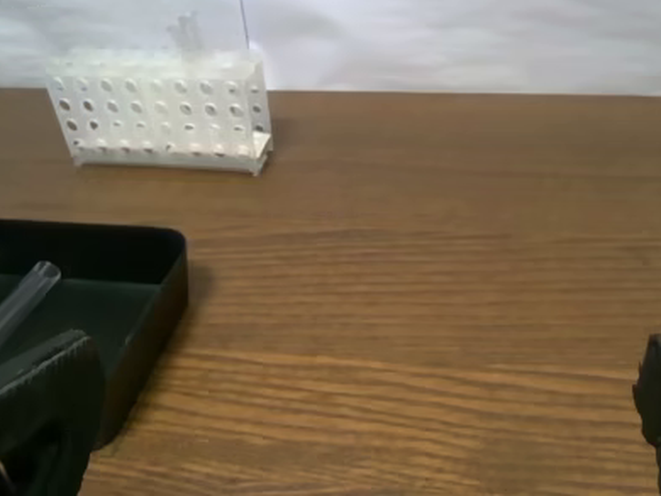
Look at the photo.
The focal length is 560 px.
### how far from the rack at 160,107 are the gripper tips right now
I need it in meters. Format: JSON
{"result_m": 0.414}

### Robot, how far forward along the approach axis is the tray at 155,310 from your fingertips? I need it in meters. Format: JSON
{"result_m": 0.156}

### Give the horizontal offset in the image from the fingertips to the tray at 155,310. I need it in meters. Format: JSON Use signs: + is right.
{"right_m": -0.117}

